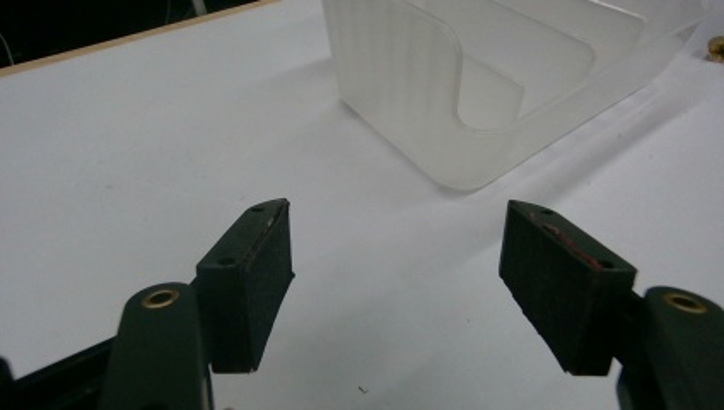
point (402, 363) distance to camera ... 6 inches
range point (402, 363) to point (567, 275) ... 4 inches
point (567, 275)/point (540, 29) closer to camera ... point (567, 275)
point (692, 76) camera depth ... 11 inches
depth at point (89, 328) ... 6 inches
